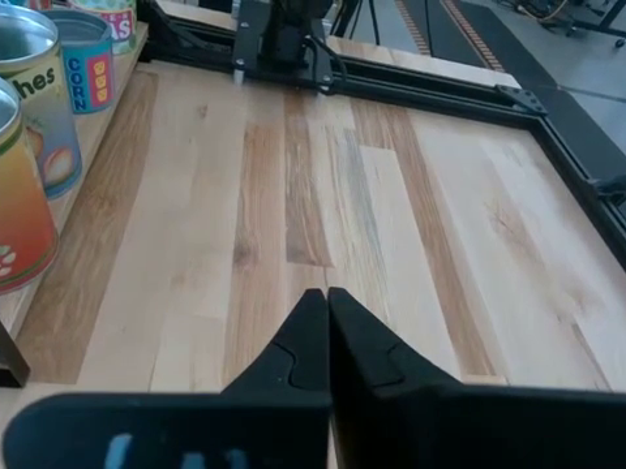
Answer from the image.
How far away does the spot at (14, 205) sit from the point where this was shot?
(A) 19 cm
(B) 58 cm
(C) 11 cm
(D) 33 cm
=> A
Work out how far the spot at (618, 108) is from the camera's viewpoint.
(A) 558 cm
(B) 310 cm
=> B
How far do you reckon the spot at (107, 209) is from the spot at (14, 205)?
(A) 9 cm
(B) 14 cm
=> B
Is the spot at (609, 227) farther from the camera than the spot at (48, 147), or is it the other way around?
(A) the spot at (48, 147)
(B) the spot at (609, 227)
=> B
Tell which is farther away: the spot at (107, 209) or the spot at (416, 98).
(A) the spot at (416, 98)
(B) the spot at (107, 209)
=> A
